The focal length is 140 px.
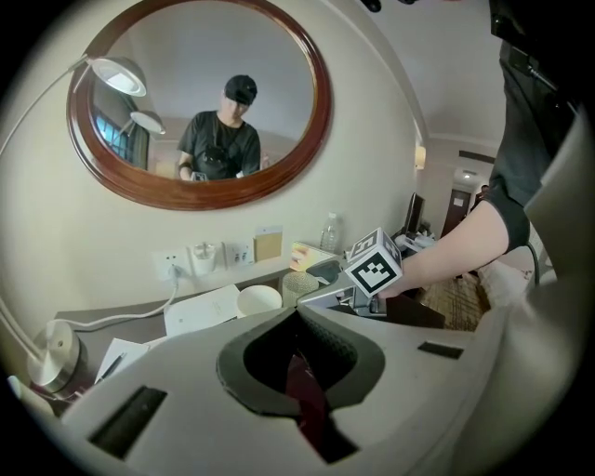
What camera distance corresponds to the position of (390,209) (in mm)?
1122

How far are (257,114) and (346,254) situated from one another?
415 mm

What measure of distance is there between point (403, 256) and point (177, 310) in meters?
1.36

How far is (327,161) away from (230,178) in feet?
1.26

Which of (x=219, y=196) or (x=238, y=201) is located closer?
(x=219, y=196)

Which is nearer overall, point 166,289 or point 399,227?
point 166,289

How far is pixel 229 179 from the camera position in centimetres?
31.7

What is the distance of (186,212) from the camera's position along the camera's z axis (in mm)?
293

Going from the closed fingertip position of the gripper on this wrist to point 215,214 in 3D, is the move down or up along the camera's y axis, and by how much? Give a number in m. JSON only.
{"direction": "up", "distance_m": 0.107}

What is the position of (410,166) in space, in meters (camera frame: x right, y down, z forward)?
(1.428, -0.835, 1.332)

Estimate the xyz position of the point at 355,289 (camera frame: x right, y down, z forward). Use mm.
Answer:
(97, 87, 203)

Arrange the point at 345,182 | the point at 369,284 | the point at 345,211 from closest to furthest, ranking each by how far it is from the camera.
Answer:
the point at 369,284 → the point at 345,182 → the point at 345,211

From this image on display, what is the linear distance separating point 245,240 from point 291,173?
24.6 cm

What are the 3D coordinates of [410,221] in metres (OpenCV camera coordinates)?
(1.070, -0.120, 1.074)

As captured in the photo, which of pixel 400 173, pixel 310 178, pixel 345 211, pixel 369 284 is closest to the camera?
pixel 369 284

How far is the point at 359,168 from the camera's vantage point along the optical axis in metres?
0.66

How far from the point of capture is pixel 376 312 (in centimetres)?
22.9

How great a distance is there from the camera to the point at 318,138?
1.398ft

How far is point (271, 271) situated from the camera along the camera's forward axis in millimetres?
502

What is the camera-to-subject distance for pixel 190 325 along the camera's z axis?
24.2 centimetres

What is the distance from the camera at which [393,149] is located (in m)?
0.89

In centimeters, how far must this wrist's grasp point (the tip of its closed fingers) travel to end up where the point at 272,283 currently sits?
36.4

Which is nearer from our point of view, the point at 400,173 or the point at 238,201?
the point at 238,201

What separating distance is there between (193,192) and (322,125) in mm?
459

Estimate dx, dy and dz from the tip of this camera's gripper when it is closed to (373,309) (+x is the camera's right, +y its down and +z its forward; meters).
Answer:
(0.146, 0.091, 0.123)

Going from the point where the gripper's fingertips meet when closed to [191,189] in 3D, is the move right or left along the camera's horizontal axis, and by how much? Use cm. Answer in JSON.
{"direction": "left", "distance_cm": 24.0}

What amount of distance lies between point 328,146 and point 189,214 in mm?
534
